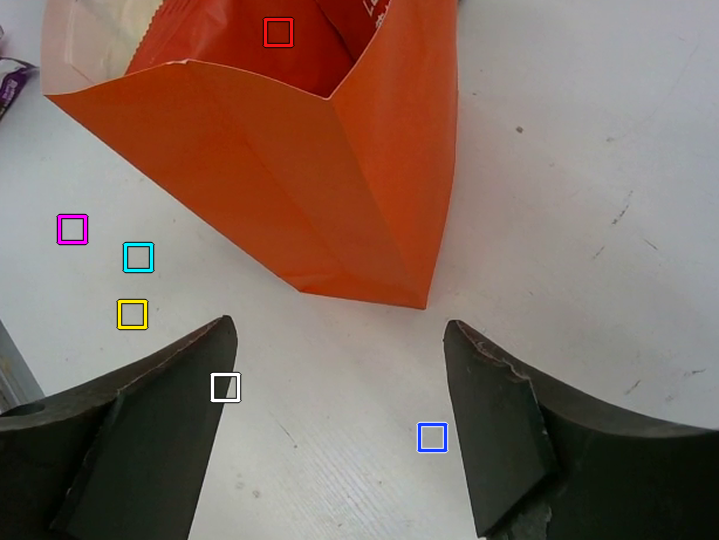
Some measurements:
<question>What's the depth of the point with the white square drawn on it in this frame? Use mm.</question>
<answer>137 mm.</answer>
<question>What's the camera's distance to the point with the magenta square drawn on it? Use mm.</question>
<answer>480 mm.</answer>
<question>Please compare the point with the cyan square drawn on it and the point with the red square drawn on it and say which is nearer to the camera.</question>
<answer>The point with the red square drawn on it.</answer>
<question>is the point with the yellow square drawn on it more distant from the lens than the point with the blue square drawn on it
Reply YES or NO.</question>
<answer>YES.</answer>
